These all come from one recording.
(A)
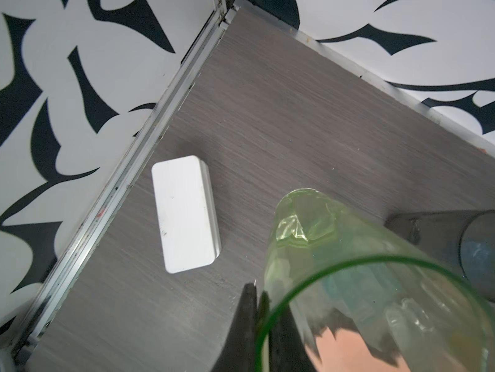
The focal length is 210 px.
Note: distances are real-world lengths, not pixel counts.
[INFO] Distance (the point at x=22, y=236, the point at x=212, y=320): 29.3 centimetres
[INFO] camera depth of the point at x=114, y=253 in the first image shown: 34.7 centimetres
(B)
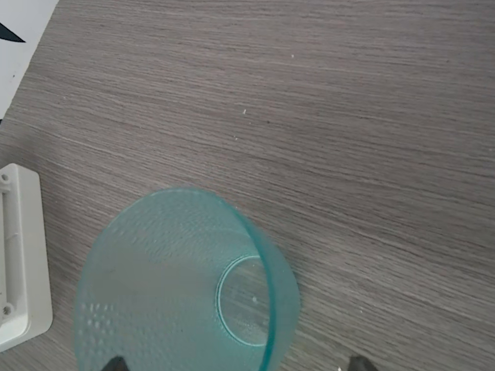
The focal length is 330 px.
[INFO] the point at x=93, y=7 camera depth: 35.2 centimetres
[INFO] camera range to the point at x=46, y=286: 26.9 centimetres
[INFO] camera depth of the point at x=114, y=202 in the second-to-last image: 37.2 centimetres
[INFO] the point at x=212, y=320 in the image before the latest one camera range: 33.4 centimetres
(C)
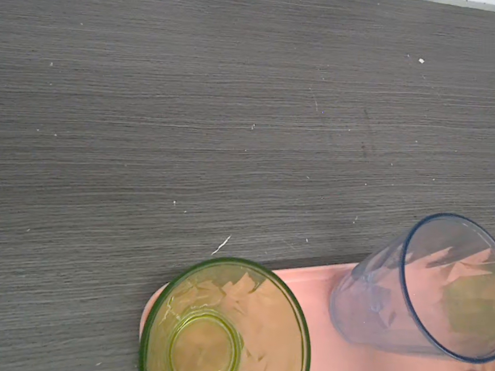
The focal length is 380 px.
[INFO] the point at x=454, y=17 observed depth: 54.2 centimetres
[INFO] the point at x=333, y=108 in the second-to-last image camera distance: 23.6 centimetres
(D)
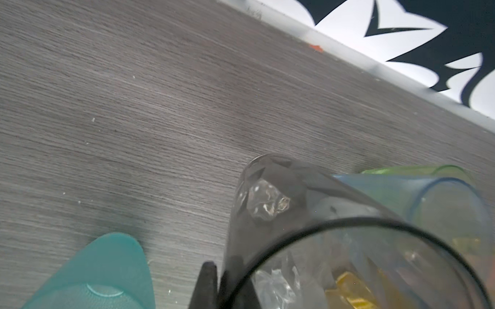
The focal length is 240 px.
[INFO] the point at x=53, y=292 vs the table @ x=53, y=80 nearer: The point at x=53, y=292
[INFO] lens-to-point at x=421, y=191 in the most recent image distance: 17.4 centimetres
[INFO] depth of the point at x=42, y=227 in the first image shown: 33.9 centimetres
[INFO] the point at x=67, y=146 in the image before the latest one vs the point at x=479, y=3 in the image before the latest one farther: The point at x=479, y=3 in the image before the latest one
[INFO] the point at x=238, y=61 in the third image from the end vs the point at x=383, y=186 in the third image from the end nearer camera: The point at x=383, y=186 in the third image from the end
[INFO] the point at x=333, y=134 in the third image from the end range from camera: 23.1 centimetres
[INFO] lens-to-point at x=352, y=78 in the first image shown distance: 34.5 centimetres
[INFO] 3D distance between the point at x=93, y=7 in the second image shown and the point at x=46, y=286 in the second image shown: 27.2 centimetres
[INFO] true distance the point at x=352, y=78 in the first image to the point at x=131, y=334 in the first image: 52.8 centimetres
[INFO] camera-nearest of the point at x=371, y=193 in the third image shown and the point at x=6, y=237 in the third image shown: The point at x=6, y=237 in the third image shown
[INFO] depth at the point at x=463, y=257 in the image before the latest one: 26.0 centimetres
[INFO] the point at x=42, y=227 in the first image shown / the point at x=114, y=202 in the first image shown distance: 9.6 centimetres
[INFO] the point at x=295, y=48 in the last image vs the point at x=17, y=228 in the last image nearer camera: The point at x=17, y=228 in the last image
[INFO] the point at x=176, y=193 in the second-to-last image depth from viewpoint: 35.9 centimetres
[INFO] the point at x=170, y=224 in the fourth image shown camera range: 24.6 centimetres
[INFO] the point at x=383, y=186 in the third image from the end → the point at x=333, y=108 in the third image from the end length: 6.3 centimetres
